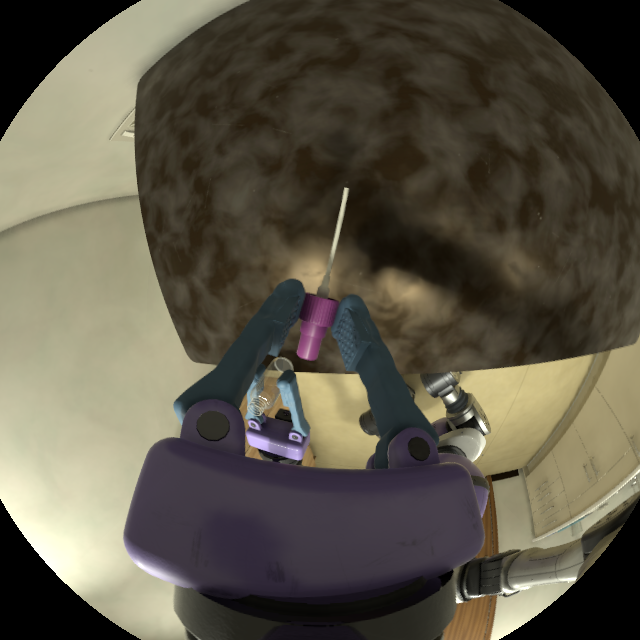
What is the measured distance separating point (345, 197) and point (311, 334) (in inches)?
3.30

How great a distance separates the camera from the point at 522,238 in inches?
5.63

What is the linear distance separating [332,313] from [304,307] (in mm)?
16

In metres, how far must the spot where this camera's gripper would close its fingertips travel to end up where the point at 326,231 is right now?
0.101

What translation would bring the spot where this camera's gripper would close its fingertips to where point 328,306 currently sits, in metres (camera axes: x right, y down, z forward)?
(0.005, 0.000, -0.012)

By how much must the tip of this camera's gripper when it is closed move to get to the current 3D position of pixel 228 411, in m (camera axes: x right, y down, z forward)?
(-0.025, 0.033, -0.081)

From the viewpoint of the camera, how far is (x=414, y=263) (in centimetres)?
19.1

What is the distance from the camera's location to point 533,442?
1096mm

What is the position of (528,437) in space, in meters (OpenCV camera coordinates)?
(1.789, 1.008, 1.089)

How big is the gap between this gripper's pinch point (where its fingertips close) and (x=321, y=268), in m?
0.095

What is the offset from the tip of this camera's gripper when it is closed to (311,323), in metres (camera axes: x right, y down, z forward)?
(-0.004, 0.010, -0.011)

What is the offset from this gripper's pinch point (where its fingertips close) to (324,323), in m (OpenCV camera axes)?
(0.003, 0.010, -0.010)

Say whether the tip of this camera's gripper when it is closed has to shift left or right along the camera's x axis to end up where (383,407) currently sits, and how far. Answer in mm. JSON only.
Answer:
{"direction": "right", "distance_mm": 27}

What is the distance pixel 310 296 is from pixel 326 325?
0.062ft

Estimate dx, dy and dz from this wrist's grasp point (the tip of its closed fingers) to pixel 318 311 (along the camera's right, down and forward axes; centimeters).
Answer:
(0.0, 0.3, -1.2)

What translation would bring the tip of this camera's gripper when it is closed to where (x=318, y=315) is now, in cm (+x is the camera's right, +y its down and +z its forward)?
(0.0, 0.5, -1.2)

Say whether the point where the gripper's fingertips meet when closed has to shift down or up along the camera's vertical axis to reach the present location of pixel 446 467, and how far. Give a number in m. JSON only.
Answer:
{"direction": "down", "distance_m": 0.049}

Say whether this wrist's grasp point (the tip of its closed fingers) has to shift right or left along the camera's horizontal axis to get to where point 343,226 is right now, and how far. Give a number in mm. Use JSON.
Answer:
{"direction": "right", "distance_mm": 23}

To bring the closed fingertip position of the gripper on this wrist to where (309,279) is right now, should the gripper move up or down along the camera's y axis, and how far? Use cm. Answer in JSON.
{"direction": "up", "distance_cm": 3.5}

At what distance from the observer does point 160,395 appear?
86.3 cm
